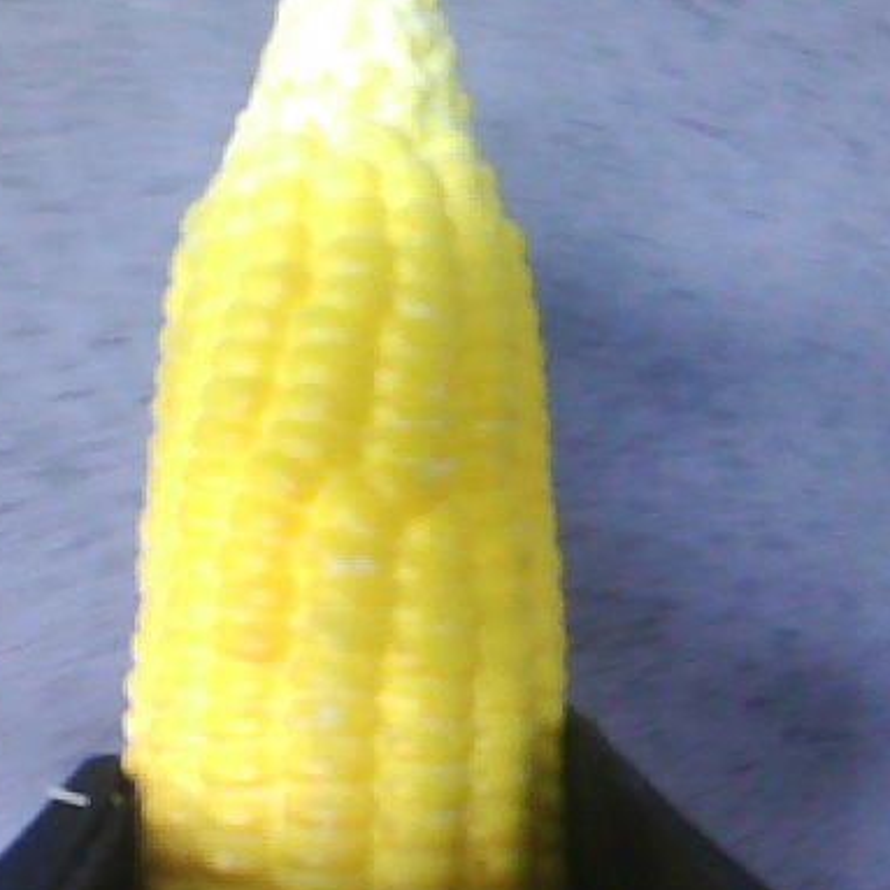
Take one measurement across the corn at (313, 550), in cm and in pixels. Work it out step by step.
True size ≈ 4.1 cm
Opposite edges: (143, 553), (556, 548)
Apparent size = sqrt((556 - 143)^2 + (553 - 548)^2) = 413 px
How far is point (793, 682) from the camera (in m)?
0.220
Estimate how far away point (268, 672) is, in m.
0.101
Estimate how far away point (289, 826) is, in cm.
9.8
